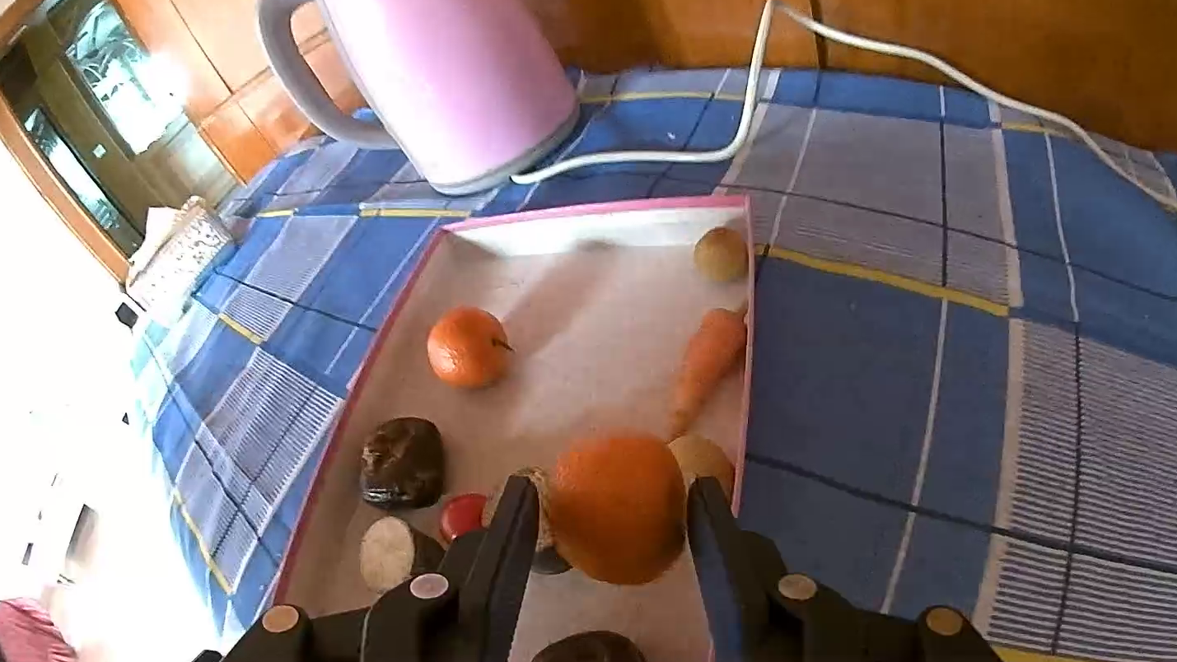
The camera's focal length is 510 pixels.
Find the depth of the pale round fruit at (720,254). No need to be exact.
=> About 23 cm
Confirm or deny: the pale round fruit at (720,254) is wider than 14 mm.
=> Yes
